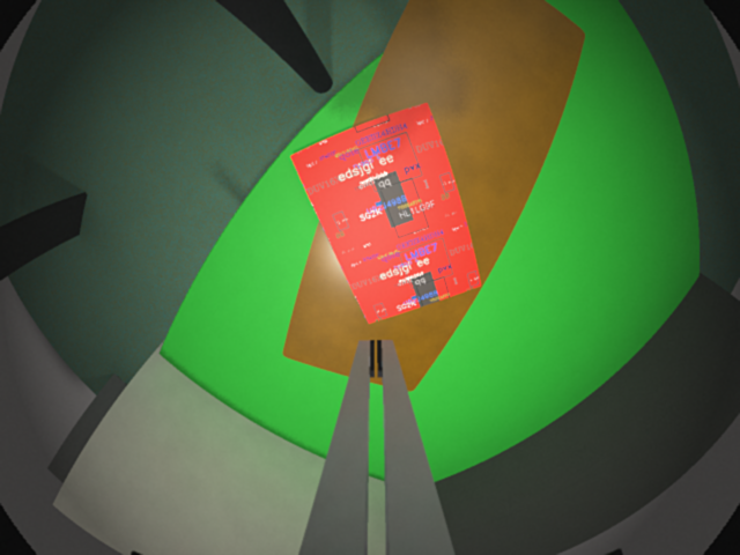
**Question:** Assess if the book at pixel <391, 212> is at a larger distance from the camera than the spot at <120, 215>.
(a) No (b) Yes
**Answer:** a

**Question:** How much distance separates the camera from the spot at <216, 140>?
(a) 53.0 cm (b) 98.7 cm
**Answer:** b

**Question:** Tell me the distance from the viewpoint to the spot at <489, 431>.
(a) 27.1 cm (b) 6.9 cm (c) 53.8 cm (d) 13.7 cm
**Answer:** c

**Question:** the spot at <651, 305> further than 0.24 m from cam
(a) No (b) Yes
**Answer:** b

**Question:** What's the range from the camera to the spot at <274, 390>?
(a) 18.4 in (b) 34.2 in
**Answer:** a

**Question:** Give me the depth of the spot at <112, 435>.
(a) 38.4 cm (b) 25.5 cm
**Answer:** b

